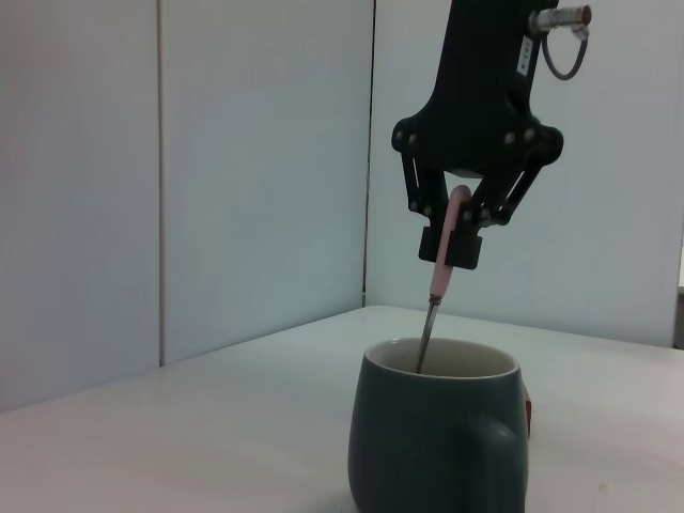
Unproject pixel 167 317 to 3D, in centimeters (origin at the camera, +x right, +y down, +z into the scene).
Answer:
(-15.7, 5.5, 61.2)

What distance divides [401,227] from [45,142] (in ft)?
1.767

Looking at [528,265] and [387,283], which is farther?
[387,283]

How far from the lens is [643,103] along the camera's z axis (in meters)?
0.754

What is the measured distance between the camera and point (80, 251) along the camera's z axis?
1.717 ft

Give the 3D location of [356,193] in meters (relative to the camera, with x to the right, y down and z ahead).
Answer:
(0.030, -0.092, 0.913)

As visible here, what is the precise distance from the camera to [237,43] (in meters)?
0.667

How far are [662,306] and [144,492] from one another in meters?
0.632

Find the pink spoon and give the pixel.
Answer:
(439, 275)

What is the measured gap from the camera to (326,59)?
2.684 feet

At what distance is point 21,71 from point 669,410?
0.561 metres

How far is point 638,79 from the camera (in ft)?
2.478

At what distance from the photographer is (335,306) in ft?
2.905

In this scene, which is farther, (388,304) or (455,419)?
(388,304)

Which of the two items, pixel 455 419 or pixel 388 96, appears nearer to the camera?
pixel 455 419

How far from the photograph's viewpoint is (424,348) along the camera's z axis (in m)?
0.354

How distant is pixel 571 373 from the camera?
2.078ft

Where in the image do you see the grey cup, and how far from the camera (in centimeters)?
(437, 448), 28.4 centimeters

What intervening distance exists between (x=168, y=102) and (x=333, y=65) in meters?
0.305
